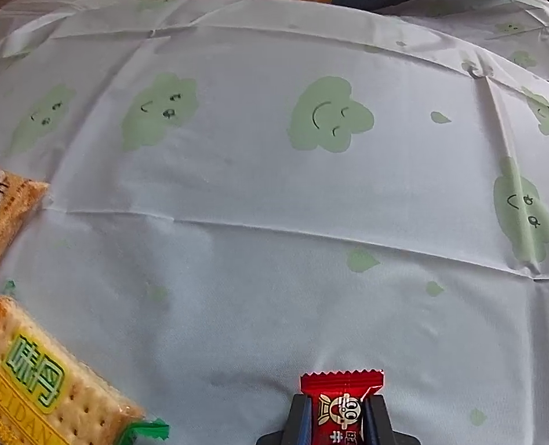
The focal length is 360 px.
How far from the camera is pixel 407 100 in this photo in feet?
0.680

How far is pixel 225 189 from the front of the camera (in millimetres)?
168

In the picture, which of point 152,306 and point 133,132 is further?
point 133,132

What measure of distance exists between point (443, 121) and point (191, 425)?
0.697 feet

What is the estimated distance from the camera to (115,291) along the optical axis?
14.1 cm

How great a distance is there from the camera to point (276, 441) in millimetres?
80

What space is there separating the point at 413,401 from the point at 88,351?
13.3cm

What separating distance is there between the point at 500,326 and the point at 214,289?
0.127 m

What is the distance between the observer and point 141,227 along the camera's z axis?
6.19 inches

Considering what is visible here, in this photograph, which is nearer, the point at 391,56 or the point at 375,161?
the point at 375,161

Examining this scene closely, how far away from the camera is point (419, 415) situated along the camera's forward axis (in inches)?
4.45

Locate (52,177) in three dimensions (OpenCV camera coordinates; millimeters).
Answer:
(-126, -33, 175)

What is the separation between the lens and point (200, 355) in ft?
0.417

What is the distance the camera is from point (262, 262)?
148 mm

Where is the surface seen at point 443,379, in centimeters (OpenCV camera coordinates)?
(6.7, 6.1, 12.0)

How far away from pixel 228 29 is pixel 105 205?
0.544 ft

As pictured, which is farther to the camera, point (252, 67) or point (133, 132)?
point (252, 67)

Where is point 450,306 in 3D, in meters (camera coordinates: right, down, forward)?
(0.076, 0.034, 0.138)

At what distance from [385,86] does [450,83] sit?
0.181 ft

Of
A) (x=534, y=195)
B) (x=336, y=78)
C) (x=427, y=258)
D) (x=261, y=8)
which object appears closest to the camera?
(x=427, y=258)

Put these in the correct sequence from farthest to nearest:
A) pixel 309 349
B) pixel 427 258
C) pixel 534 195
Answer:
pixel 534 195
pixel 427 258
pixel 309 349

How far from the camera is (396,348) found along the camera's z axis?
0.128 m
